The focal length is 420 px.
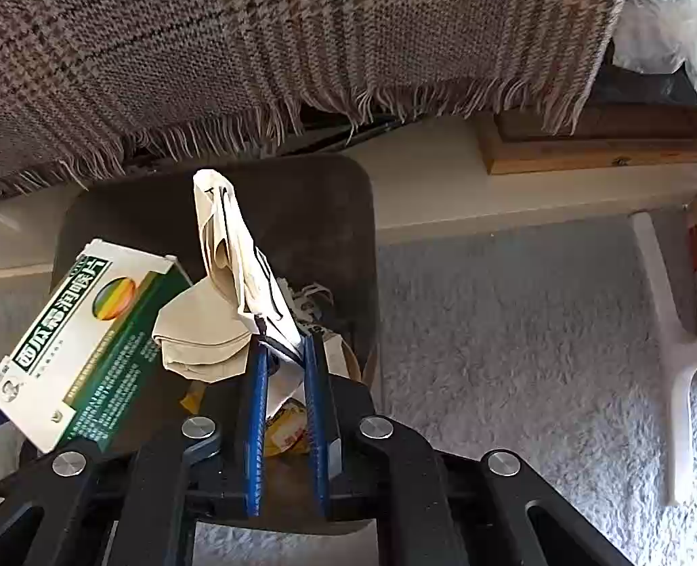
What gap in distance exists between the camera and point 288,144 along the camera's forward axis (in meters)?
0.226

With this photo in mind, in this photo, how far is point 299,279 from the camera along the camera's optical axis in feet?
0.663

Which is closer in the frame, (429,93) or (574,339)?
(429,93)

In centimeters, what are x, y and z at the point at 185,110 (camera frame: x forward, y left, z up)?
(18.0, 7.8, 8.5)

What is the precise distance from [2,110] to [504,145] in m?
0.422

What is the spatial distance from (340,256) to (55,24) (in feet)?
0.552

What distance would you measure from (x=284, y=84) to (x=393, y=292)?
0.918 ft

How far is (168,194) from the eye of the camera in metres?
0.217

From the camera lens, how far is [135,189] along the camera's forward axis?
0.220 meters

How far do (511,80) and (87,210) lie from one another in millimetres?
255

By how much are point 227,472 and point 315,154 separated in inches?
7.32

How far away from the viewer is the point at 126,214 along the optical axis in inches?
8.49

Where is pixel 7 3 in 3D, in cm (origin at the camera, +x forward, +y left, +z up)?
(8.9, 12.4, 10.5)

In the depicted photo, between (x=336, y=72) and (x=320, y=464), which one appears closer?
(x=320, y=464)

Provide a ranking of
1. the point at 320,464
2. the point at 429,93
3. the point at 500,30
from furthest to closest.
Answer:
the point at 429,93 > the point at 500,30 > the point at 320,464

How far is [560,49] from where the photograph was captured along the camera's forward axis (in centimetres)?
15.5

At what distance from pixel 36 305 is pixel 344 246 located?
1.524 ft

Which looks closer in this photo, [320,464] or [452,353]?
[320,464]

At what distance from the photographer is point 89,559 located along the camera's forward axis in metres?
0.049

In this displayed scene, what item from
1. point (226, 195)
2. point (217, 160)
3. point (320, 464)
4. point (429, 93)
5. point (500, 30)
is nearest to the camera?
point (320, 464)

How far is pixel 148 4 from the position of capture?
11.6cm

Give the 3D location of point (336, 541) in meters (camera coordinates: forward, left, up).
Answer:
(0.366, 0.001, -0.264)

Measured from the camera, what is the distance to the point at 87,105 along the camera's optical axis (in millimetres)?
159
